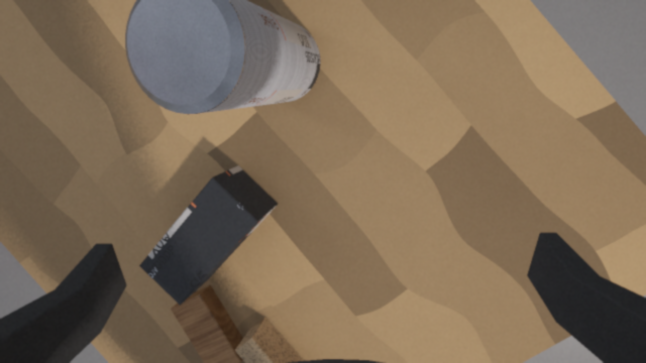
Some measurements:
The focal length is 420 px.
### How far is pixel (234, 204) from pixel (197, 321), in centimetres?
approx. 12.0 cm

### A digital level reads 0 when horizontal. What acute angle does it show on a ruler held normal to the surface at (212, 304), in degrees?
approx. 1°

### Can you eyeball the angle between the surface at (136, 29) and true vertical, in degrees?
approx. 90°

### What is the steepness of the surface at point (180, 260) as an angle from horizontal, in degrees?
approx. 0°

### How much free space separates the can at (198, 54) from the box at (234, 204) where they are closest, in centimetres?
approx. 5.7 cm

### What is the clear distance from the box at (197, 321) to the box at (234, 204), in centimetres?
approx. 0.4 cm

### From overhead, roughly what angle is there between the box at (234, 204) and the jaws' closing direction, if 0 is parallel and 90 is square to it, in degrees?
approx. 46°

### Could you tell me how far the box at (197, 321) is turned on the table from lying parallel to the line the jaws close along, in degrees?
approx. 61°

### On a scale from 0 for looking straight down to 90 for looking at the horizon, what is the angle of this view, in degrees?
approx. 18°

